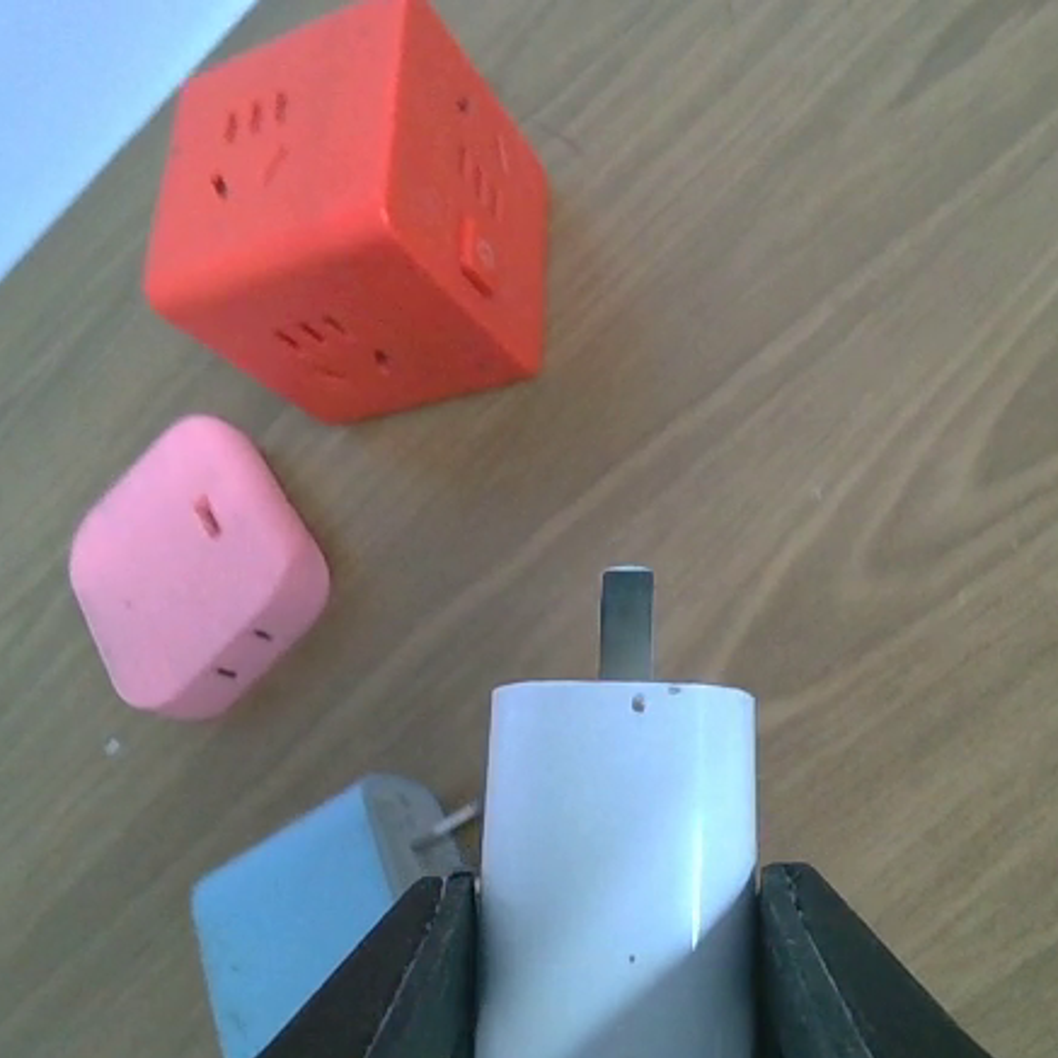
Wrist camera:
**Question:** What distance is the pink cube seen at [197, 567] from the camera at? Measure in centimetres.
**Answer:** I'd estimate 21.8 centimetres.

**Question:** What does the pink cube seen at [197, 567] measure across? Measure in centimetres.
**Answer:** The pink cube seen at [197, 567]: about 5.8 centimetres.

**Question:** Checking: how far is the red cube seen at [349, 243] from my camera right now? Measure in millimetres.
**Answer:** Roughly 168 millimetres.

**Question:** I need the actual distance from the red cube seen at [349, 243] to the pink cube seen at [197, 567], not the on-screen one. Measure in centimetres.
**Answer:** Approximately 8.9 centimetres.

